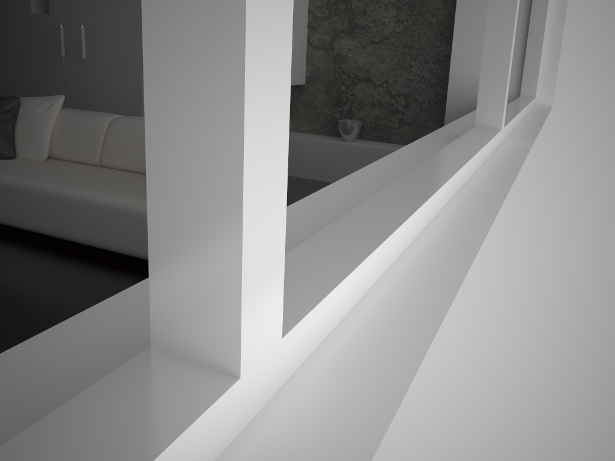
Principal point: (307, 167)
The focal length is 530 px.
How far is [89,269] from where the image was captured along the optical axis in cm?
289

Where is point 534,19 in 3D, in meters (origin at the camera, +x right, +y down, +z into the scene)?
(1.67, -1.09, 3.89)

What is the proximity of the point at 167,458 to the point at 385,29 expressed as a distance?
183 inches

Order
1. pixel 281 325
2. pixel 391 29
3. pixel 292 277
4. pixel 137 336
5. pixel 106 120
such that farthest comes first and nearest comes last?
pixel 391 29, pixel 106 120, pixel 292 277, pixel 137 336, pixel 281 325

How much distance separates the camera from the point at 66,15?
6.10 meters

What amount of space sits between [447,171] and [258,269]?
39.1 inches

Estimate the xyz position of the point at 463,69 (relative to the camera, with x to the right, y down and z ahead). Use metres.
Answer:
(1.25, -0.78, 4.24)

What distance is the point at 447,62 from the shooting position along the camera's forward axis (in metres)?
4.56

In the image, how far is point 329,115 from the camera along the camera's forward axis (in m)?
5.15

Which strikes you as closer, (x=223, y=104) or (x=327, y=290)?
(x=223, y=104)

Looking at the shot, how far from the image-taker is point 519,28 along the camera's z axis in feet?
13.1

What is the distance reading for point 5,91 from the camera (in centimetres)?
684

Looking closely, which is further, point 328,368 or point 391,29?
point 391,29

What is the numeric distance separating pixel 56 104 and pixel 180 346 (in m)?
3.77

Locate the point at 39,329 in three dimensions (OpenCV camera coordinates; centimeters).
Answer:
(-115, 70, 228)

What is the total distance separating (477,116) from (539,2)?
2135 millimetres

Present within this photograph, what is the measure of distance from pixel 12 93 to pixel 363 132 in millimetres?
4701

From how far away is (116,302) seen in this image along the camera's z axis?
29.6 inches

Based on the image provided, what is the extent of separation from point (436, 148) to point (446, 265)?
1173 mm

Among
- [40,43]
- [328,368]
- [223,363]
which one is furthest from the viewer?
[40,43]

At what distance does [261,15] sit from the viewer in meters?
0.44

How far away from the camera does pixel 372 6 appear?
4763 mm
